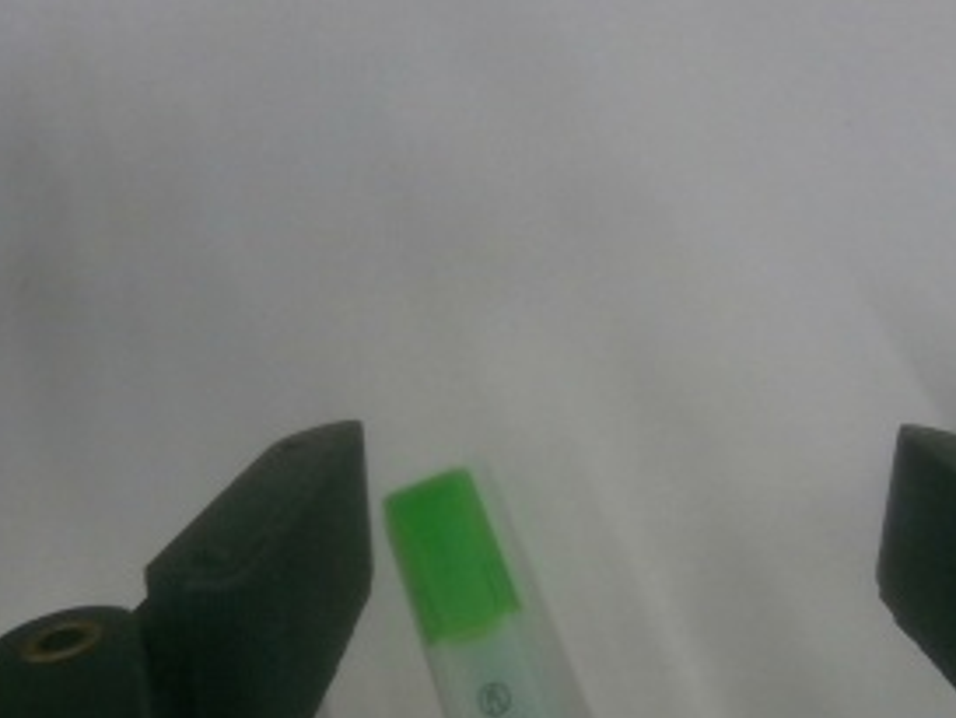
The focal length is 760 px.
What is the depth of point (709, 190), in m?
0.24
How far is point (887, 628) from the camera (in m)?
0.19
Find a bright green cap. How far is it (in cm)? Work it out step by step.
Location: (460, 590)
Edges: (423, 485), (476, 633)
Span in pixels = sqrt((476 - 423)^2 + (633 - 485)^2) = 157 px
True span: about 3.9 cm
Distance = focal length * true span / span in pixels = 760 * 3.9 / 157 = 18.9 cm
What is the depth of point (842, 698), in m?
0.18
